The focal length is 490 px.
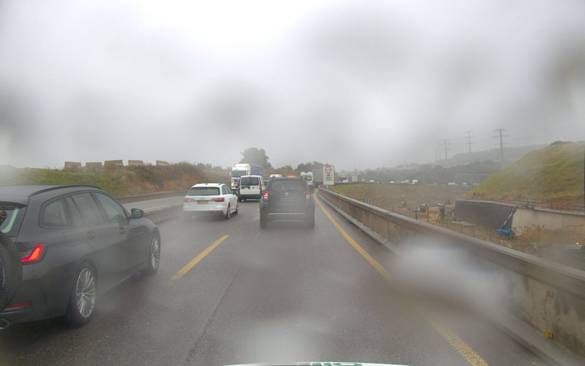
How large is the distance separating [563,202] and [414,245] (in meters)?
72.8

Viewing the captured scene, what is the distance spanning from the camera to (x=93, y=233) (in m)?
5.43

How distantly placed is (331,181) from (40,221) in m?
48.9

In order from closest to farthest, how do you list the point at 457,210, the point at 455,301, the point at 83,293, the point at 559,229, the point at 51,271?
the point at 51,271
the point at 83,293
the point at 455,301
the point at 457,210
the point at 559,229

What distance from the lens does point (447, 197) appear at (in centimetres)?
859

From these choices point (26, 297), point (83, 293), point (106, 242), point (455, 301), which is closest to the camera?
point (26, 297)

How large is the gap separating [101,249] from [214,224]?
43.4 feet

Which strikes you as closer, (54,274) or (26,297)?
(26,297)

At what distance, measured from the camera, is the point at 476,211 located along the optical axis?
7.07 meters

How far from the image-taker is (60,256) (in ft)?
14.8

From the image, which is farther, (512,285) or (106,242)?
(106,242)

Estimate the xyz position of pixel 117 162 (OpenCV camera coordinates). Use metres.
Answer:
(-25.21, -2.40, 68.85)

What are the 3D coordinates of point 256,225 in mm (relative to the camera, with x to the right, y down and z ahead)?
(-1308, 1383, 15731)

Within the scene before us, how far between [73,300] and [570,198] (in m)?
86.4

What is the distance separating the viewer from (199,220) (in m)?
18.7

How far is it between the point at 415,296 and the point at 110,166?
59164 millimetres

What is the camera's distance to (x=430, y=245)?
24.4ft

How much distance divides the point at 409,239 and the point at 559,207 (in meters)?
73.4

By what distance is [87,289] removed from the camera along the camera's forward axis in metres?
4.97

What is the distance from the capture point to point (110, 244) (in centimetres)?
595

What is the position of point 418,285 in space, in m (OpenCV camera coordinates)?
(1.77, 1.47, 7.20)

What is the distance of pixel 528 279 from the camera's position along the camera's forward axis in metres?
4.68

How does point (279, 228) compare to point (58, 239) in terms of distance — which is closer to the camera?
point (58, 239)
